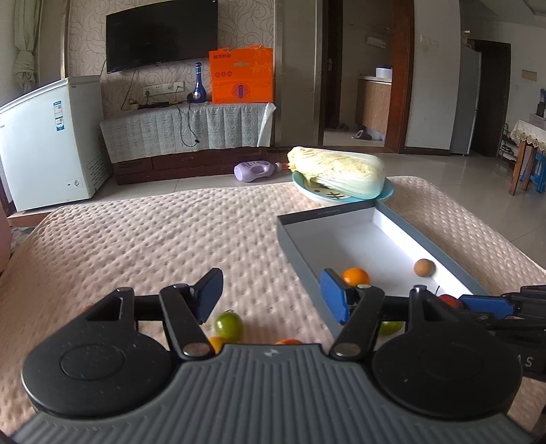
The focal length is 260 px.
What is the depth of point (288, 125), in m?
2.04
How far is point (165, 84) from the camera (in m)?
1.69
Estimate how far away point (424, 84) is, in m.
2.04
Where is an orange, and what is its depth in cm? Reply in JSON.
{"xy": [355, 276], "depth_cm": 24.8}
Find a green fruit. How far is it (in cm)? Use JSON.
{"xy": [228, 324], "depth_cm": 21.2}
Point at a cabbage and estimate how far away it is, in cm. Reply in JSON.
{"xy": [357, 175], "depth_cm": 42.6}
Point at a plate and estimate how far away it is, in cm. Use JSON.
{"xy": [307, 190], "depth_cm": 42.1}
